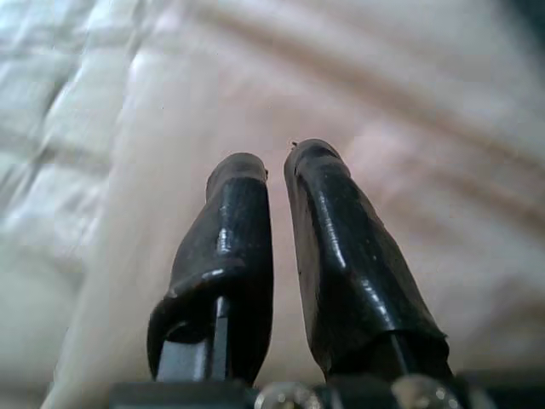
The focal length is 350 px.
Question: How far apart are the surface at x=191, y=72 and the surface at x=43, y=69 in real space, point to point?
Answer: About 10.9 cm, straight-line.

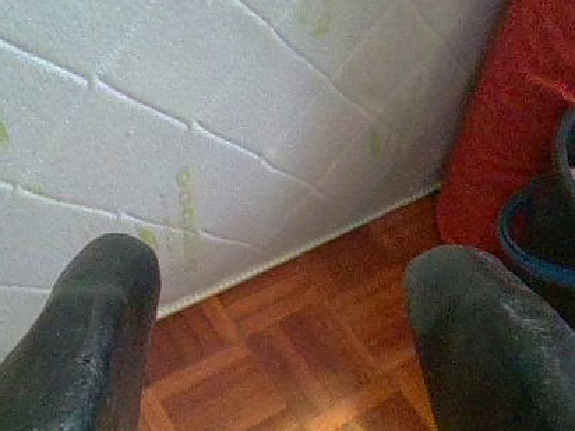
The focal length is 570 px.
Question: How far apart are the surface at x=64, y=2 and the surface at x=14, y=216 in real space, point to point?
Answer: About 18.7 cm, straight-line.

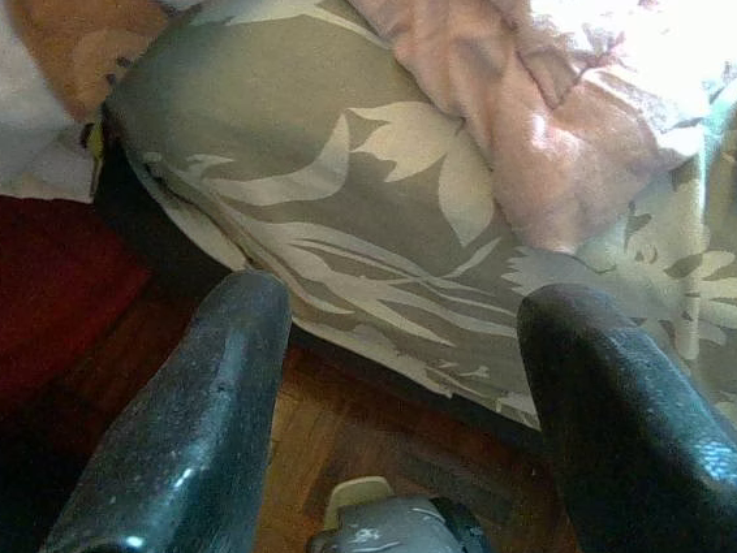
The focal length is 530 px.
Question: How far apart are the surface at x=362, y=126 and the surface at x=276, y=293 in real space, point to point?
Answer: About 14.0 cm, straight-line.

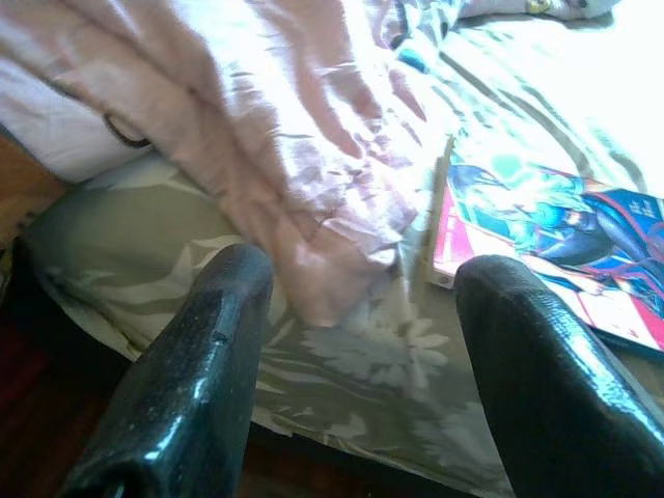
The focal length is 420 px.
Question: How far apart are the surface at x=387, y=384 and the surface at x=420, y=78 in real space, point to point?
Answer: About 26.3 cm, straight-line.

